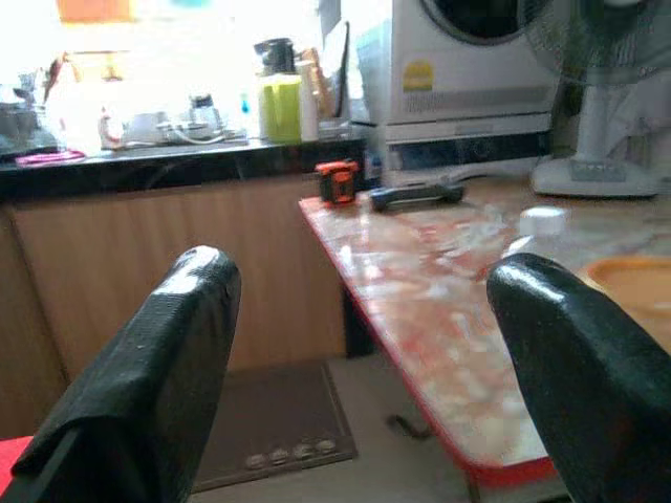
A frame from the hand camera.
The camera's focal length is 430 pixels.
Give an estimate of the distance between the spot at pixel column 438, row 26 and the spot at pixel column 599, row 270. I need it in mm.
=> 984
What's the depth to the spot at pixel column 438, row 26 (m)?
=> 1.165
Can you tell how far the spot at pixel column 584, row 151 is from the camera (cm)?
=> 97.7
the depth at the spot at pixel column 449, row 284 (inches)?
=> 20.7
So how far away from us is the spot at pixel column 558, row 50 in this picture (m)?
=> 0.886
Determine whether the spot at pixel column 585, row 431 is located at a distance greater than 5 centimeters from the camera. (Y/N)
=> Y.
